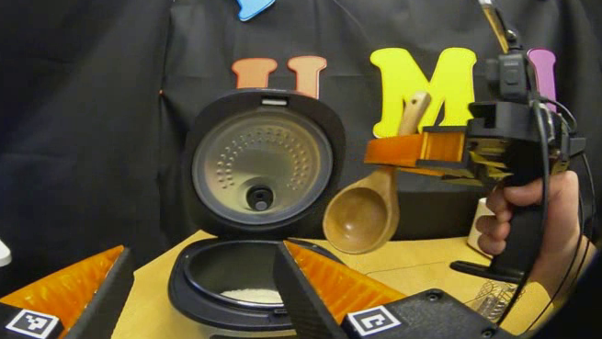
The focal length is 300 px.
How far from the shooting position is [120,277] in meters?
0.110

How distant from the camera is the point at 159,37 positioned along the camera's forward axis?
88.5 cm

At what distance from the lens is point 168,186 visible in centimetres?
93.9

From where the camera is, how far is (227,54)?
91.6cm

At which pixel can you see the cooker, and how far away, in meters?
[234, 308], 0.250 meters

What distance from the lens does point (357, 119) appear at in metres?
0.821

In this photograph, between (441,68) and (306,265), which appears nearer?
(306,265)

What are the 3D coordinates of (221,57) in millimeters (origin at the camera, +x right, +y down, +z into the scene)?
(-263, -441, 914)

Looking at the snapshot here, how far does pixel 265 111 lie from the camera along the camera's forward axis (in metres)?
0.337

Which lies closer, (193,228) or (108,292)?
(108,292)

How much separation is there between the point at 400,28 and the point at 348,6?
184mm

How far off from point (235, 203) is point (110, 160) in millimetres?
644

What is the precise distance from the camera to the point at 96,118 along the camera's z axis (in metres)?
0.723

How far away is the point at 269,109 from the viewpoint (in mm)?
335

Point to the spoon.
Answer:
(365, 214)

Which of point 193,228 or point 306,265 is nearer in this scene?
point 306,265

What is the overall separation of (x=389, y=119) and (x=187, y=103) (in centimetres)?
64.9

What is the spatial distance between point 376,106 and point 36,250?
113.9 centimetres

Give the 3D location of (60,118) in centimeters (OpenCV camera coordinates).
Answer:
(-68.4, -15.1, 61.9)
